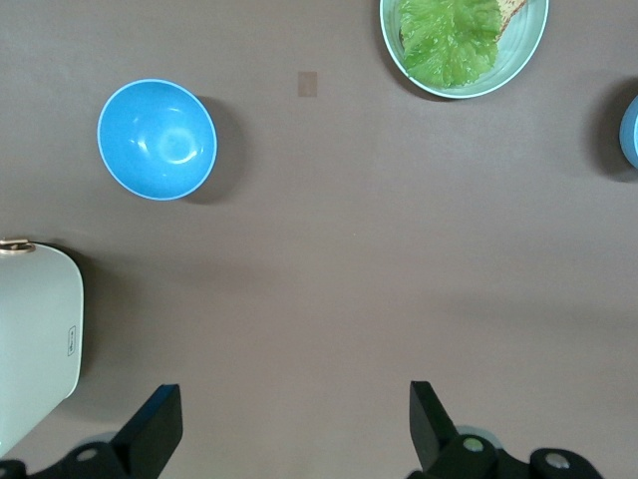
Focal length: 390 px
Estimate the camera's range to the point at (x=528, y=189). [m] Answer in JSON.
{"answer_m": 0.522}
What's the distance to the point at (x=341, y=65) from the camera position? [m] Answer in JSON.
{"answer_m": 0.480}
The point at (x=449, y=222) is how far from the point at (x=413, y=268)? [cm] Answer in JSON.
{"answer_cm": 8.1}
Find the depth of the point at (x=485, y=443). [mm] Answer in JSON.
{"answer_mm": 104}
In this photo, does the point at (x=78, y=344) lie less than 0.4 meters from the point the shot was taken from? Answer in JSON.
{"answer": false}
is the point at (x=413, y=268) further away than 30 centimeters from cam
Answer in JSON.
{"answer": true}
